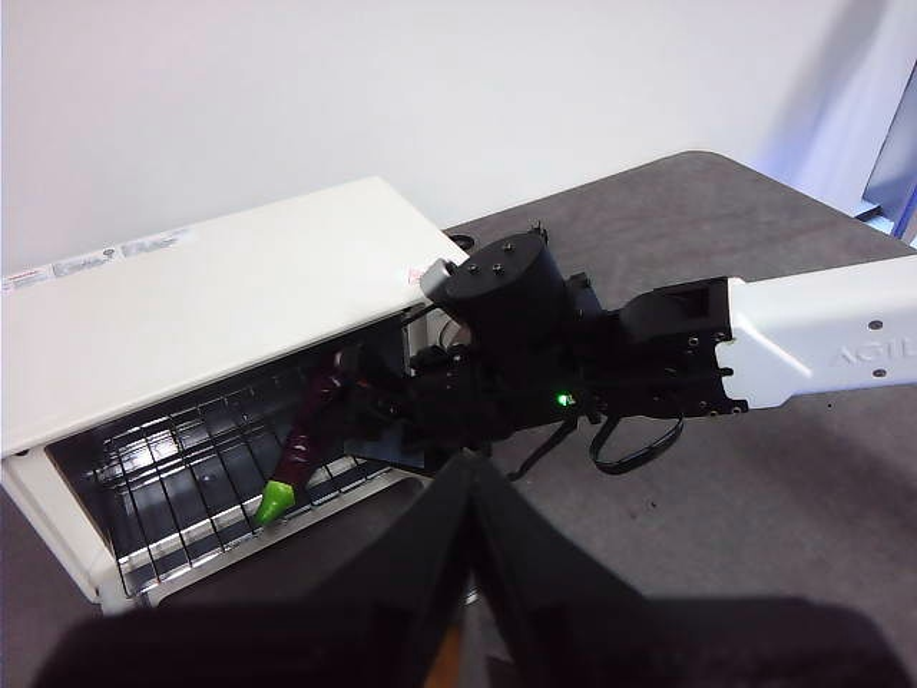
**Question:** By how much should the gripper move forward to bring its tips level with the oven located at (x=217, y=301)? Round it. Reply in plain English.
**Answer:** The approach depth from the fingertips to the oven located at (x=217, y=301) is about 37 centimeters.

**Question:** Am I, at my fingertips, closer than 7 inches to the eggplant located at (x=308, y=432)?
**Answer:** no

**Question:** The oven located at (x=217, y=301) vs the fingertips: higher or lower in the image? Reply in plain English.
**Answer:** In the image, the oven located at (x=217, y=301) appears higher than the fingertips.

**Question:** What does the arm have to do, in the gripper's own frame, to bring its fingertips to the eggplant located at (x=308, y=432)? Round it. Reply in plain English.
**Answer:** Measured from the fingertips in the gripper frame, the eggplant located at (x=308, y=432) lies 13 centimeters to the left, 18 centimeters down and 36 centimeters forward.

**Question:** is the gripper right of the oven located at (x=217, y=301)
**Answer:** yes

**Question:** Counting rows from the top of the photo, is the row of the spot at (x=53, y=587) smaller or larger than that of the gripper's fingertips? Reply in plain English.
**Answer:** The row number is larger for the spot at (x=53, y=587).

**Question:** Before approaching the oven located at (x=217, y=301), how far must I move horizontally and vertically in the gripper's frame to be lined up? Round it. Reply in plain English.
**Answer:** The alignment correction needed for the oven located at (x=217, y=301) in the gripper frame is 19 centimeters to the left and 7 centimeters down.

